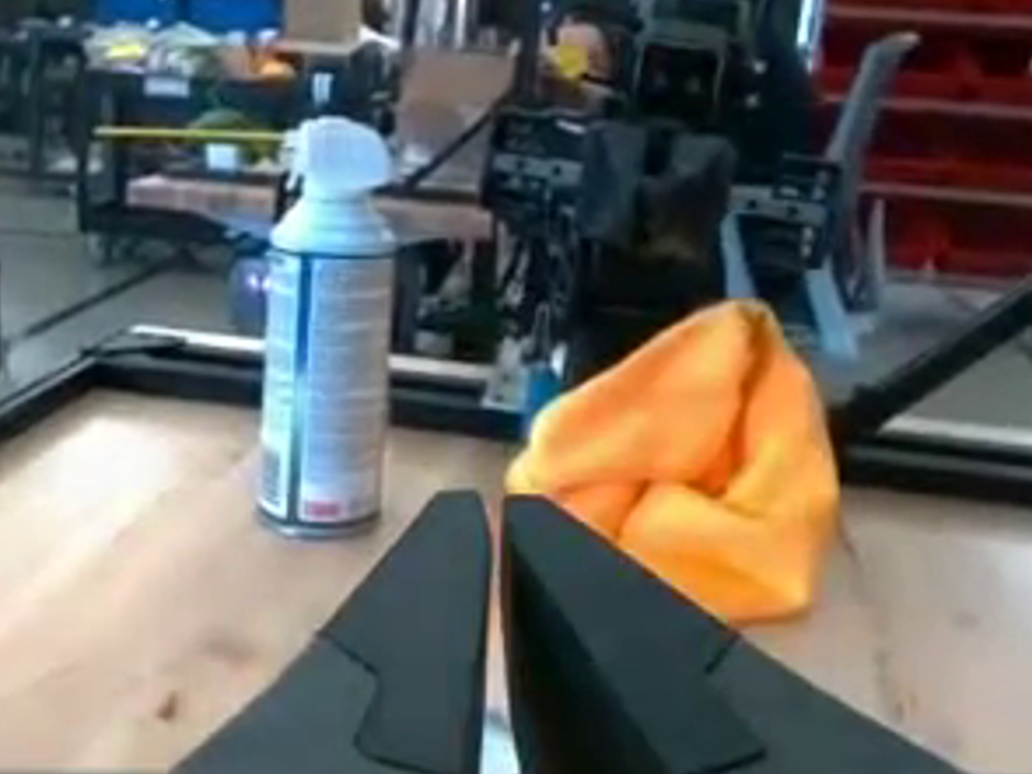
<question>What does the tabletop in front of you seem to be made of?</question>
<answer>It seems to be made of light-coloured wood.</answer>
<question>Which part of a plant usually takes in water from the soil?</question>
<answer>The roots</answer>
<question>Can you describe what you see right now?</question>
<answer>I see my dark gripper fingers over a wooden table holding a spray can and a crumpled orange cloth, with a cluttered workshop behind it.</answer>
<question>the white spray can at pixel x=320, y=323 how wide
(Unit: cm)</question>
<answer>6.5 centimetres.</answer>
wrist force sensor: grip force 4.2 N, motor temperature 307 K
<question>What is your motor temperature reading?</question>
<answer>307 K</answer>
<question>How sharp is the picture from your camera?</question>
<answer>Rather soft and blurry</answer>
